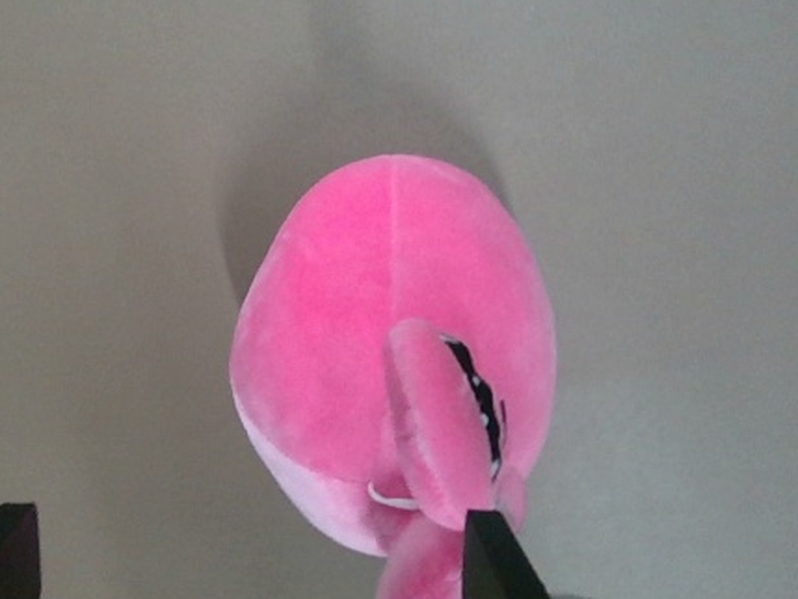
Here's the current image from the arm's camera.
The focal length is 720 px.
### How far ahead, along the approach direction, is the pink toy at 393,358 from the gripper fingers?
0.055 metres or so.

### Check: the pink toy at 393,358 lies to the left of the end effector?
no

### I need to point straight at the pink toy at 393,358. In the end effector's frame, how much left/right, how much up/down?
You'd move 0.039 metres to the right and 0.035 metres up.

